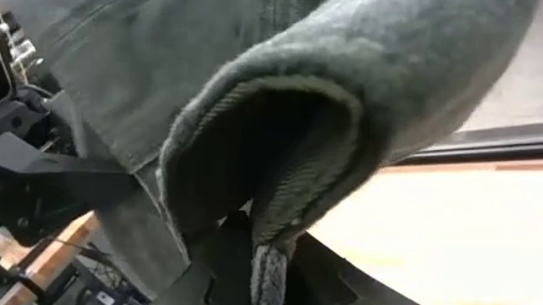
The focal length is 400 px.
From the camera's point of view, is pixel <483, 143> more than 60 inches away? Answer in JSON.
Answer: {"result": false}
Please report the distance between the lens and pixel <385, 122>. Report lengths in inches. Answer in JSON.
Answer: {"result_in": 2.7}
Is it more than 8.4 inches from the camera to pixel <485, 266>? Answer in JSON.
Answer: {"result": true}
is pixel <522, 197> nearer to camera compared to pixel <313, 176>
Answer in JSON.
Answer: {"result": false}
Which has the larger depth value, pixel <468, 203> or pixel <338, 84>? Answer in JSON.
Answer: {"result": "pixel <468, 203>"}
